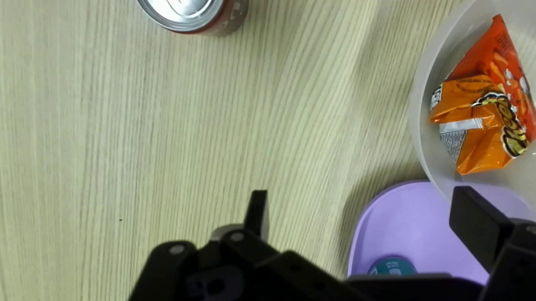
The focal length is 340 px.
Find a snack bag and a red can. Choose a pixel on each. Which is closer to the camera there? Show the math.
Snack bag: pixel (484, 113), depth ≈ 27.4 cm
Red can: pixel (213, 17), depth ≈ 19.8 cm
Comparison: 19.8 < 27.4
Closer to the camera: red can
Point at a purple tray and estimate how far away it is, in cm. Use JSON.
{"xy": [403, 230], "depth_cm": 36.3}
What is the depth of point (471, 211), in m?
0.140
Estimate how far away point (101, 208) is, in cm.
35.1
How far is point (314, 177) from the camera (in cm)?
34.4
